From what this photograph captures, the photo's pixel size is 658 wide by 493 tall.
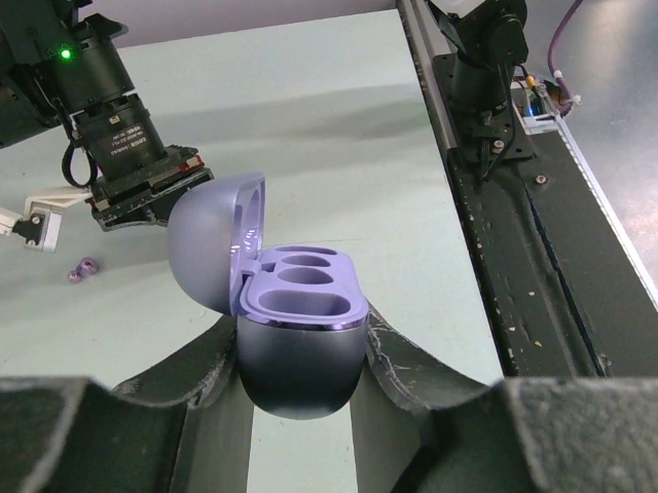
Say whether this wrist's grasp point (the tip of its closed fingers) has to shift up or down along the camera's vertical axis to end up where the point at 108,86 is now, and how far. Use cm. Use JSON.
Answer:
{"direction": "up", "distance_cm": 14.1}

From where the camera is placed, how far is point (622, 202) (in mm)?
420

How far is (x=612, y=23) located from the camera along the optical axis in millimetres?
594

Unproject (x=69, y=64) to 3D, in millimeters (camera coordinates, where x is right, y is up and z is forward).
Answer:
(-188, 132, 310)

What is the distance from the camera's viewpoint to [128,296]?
0.412m

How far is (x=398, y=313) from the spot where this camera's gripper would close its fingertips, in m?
0.240

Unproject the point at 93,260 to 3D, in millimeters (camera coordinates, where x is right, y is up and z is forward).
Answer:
(-239, -14, 436)

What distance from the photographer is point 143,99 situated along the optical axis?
1.987 ft

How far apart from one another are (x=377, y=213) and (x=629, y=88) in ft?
1.101

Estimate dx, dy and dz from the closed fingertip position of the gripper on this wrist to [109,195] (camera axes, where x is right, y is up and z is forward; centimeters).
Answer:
(-16.4, 5.9, 18.9)

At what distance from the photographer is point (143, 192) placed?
356mm

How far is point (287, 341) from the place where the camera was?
0.087 metres

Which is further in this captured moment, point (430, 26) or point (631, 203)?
point (430, 26)

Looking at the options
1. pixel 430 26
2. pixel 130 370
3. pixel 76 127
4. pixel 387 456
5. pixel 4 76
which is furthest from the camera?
pixel 430 26

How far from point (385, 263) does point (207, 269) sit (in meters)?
0.321

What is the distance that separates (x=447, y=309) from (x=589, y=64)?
0.389 meters

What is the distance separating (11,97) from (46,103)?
0.075 feet

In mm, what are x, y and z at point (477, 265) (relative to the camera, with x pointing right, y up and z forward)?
(133, -17, 404)

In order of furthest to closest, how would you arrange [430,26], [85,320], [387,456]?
[430,26] → [85,320] → [387,456]

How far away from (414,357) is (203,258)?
5.0cm

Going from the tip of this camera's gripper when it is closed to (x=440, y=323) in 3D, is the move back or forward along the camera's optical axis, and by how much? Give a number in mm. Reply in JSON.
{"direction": "forward", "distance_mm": 220}

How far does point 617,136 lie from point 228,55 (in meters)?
0.511

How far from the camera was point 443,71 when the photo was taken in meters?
0.557

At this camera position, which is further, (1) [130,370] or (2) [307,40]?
(2) [307,40]

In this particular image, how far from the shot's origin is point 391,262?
40.9 centimetres

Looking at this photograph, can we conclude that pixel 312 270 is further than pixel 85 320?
No

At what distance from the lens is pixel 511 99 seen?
18.81 inches
